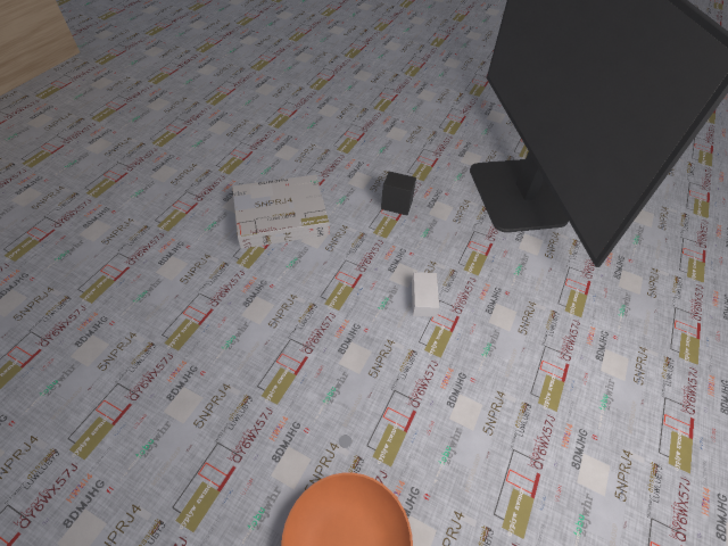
I want to know how far the point at (356, 476) is from the camera. Tell me briefly.
About 24.9 inches from the camera.

What distance separates the monitor at (597, 109) from the point at (615, 441)? Tell me briefly.
Straight line: 20.6 inches.

The point at (356, 476) and the box at (424, 295): distance? Tell me briefly.
The distance is about 13.0 inches.

